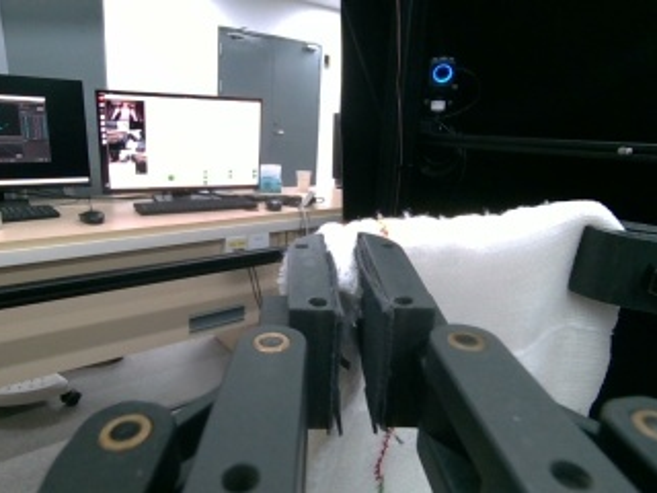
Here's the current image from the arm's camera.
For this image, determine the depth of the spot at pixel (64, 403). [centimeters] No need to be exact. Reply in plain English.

It's 155 cm away.

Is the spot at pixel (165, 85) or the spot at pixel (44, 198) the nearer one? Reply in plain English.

The spot at pixel (44, 198).

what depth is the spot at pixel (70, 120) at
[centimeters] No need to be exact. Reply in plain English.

It's about 142 cm away.

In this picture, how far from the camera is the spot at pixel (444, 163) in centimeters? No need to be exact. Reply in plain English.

Its depth is about 144 cm.

